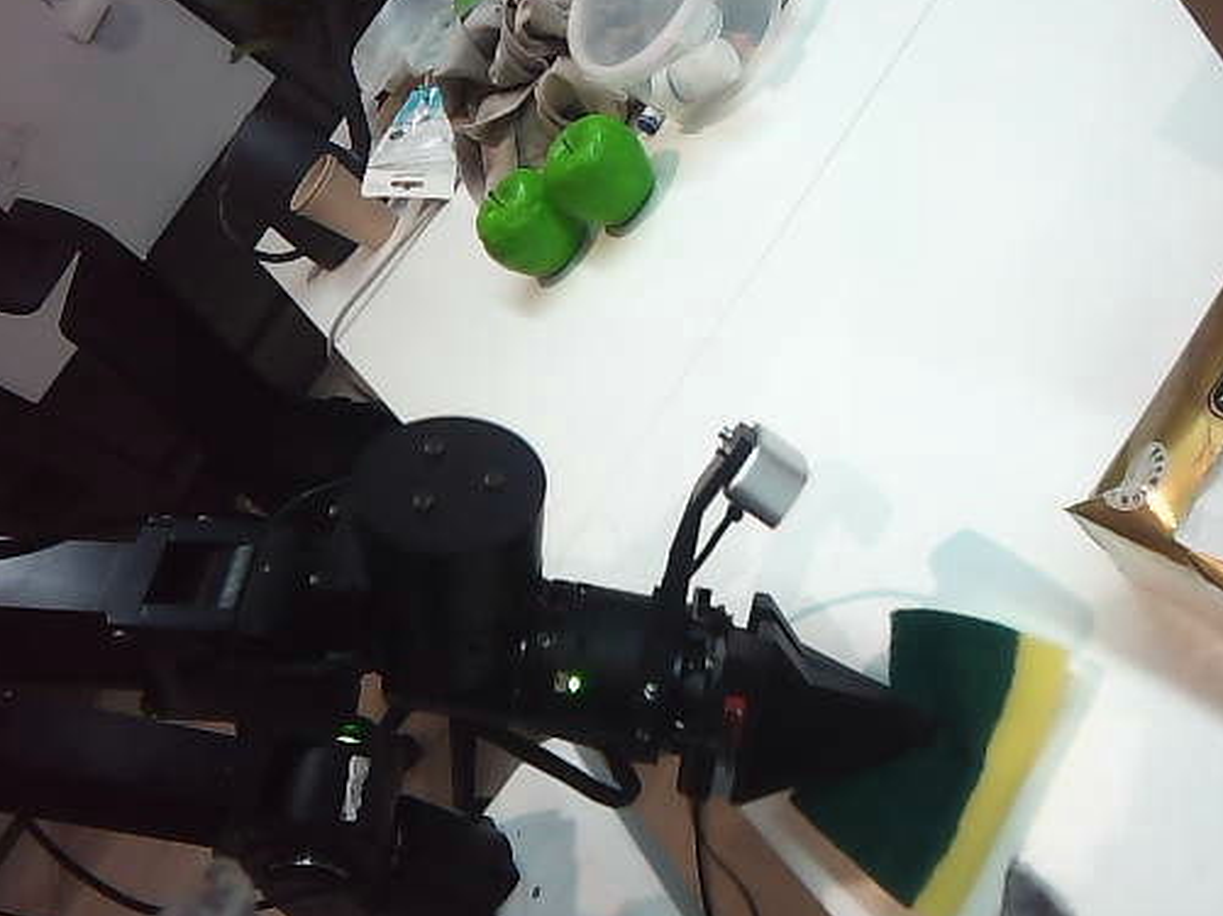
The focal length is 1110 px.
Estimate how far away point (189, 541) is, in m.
0.393
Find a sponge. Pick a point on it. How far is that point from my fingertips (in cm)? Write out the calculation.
Where the fingertips would meet: pixel (632, 883), depth ~ 9.6 cm
Sponge: pixel (921, 819), depth ~ 39.5 cm
Ahead = object depth - fingertip depth = 39.5 - 9.6 = 29.9 cm
Right of the fingertips ~ 7.5 cm
Down from the fingertips ~ 9.4 cm
Total distance = sqrt(ahead**2 + right**2 + down**2) = sqrt(29.9**2 + 7.5**2 + 9.4**2) = 32.2 cm
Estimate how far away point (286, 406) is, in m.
1.806
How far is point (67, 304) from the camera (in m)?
1.460
